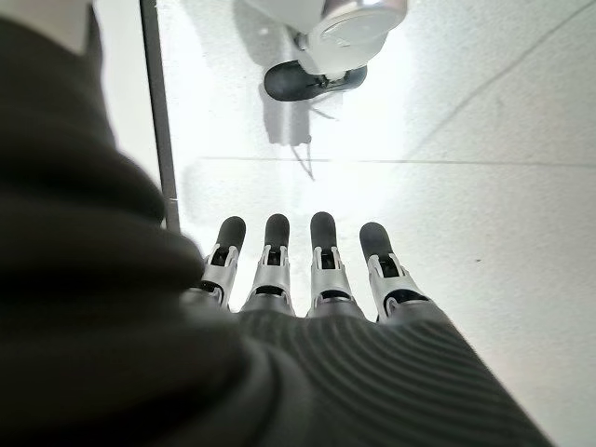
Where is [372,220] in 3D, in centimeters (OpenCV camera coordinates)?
(20.0, -1.2, 56.0)

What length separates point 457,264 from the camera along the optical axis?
55.7cm

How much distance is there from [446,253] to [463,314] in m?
0.144

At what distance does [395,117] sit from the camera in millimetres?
505

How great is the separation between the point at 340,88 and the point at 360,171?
157mm

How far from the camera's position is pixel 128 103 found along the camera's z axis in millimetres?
436

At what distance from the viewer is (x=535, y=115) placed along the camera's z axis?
464 mm

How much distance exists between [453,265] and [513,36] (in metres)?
0.412

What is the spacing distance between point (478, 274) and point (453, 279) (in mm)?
47

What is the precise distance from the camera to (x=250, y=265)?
0.619 meters

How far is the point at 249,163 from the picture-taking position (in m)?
0.564

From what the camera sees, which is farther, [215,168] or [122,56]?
[215,168]

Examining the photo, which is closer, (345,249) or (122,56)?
(122,56)

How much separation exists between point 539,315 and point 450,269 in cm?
20.6

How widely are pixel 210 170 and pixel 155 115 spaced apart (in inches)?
5.74

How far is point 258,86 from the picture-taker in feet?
1.714

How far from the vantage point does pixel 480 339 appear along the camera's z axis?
58.9 cm

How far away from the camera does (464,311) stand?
579 millimetres

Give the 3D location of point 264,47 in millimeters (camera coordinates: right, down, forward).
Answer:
(-16, -327, 502)

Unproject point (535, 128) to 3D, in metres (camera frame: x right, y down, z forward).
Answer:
(0.455, -0.169, 0.470)

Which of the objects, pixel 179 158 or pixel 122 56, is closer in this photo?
pixel 122 56
